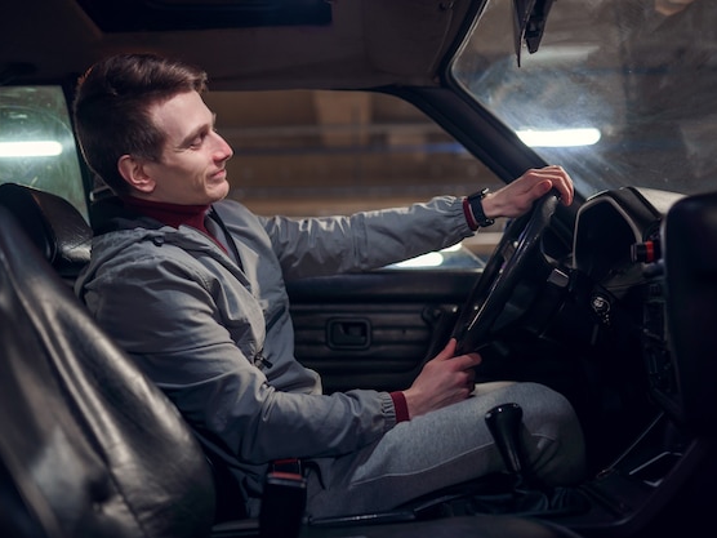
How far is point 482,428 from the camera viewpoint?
1495 mm

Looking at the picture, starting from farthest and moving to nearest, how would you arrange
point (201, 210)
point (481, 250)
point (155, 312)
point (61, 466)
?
point (481, 250)
point (201, 210)
point (155, 312)
point (61, 466)

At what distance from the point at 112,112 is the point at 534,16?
2.71 ft

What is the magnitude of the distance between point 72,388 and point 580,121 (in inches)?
64.1

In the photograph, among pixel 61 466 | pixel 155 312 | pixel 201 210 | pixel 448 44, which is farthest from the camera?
pixel 448 44

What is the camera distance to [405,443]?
58.9 inches

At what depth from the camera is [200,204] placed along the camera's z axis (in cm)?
156

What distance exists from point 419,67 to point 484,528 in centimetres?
127

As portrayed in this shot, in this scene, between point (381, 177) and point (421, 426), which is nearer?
point (421, 426)

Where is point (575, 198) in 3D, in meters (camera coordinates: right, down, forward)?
(0.55, -0.18, 1.96)

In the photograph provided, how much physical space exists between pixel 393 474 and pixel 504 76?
123cm

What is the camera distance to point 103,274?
1364mm

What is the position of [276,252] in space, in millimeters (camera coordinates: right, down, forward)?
(-200, -41, 1886)

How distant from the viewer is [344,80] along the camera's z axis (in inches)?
85.0

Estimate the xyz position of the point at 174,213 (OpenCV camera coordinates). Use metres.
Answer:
(-0.37, -0.11, 1.54)

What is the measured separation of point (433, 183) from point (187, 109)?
7535 mm

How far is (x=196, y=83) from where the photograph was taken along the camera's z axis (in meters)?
1.57

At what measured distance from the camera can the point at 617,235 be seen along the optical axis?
66.0 inches

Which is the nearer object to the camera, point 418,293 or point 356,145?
point 418,293

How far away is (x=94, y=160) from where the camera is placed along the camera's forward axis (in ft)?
5.12

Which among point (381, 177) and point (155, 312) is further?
point (381, 177)

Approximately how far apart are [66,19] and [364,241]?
88 centimetres

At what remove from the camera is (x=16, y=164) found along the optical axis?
2.34m
